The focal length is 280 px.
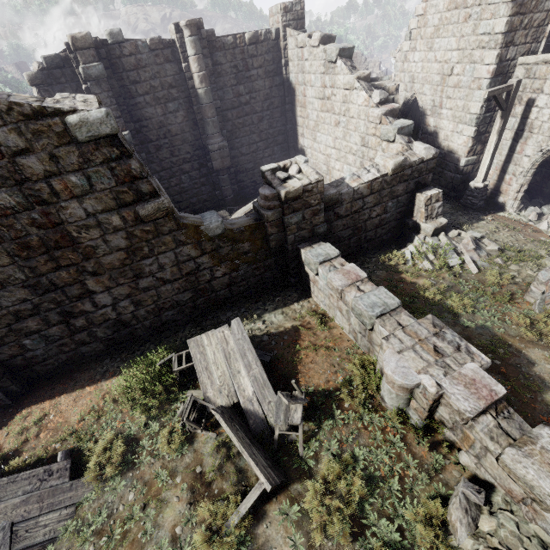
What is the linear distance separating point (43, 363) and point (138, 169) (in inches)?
235

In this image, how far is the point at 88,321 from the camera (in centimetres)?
736

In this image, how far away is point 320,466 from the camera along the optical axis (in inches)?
196

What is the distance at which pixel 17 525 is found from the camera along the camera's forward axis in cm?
473

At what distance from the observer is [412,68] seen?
1361cm

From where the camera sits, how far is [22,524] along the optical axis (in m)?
4.75

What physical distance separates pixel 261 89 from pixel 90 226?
12466 millimetres

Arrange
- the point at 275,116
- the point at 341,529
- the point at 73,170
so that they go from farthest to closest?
1. the point at 275,116
2. the point at 73,170
3. the point at 341,529

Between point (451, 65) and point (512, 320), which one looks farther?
point (451, 65)

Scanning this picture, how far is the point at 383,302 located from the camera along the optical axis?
605 cm

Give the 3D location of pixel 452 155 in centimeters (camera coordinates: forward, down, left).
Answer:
(1271, -550, -820)

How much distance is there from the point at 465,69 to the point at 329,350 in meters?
12.6

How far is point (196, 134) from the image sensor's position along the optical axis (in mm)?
14359

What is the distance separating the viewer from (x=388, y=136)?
32.2 feet

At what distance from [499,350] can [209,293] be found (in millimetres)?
7663

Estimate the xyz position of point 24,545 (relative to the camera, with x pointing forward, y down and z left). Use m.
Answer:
(4.61, 4.53, 4.20)

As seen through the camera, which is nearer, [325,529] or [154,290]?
[325,529]

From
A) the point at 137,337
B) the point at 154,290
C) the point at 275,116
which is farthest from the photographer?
the point at 275,116

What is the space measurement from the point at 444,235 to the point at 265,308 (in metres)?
6.88

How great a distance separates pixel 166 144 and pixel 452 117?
1357 centimetres

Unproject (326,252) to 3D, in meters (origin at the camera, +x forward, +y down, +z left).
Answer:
(7.72, -0.64, -1.44)

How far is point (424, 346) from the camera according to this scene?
5.15 metres
